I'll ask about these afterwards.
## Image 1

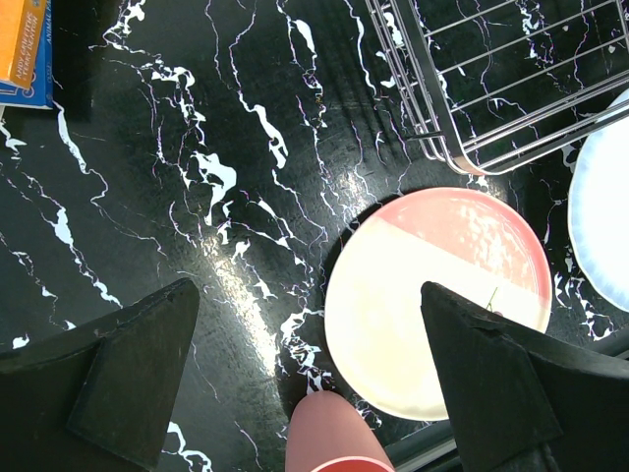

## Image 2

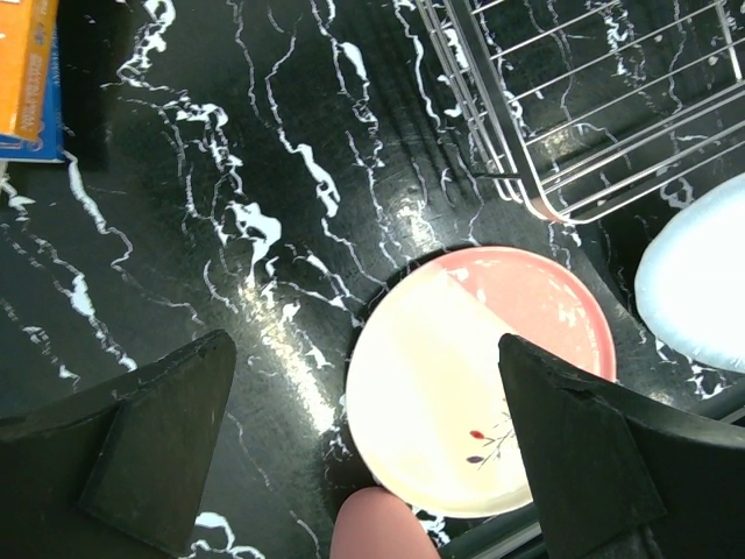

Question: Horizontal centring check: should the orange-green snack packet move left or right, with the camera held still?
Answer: right

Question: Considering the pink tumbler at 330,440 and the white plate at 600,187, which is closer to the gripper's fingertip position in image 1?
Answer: pink tumbler

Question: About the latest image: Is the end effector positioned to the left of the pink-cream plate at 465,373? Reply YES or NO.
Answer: YES

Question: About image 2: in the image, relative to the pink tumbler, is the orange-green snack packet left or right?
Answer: left

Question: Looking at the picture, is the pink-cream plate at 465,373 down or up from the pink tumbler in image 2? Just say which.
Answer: up

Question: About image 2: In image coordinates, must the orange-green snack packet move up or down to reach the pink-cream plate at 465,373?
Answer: down

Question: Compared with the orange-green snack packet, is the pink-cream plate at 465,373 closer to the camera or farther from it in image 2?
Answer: farther

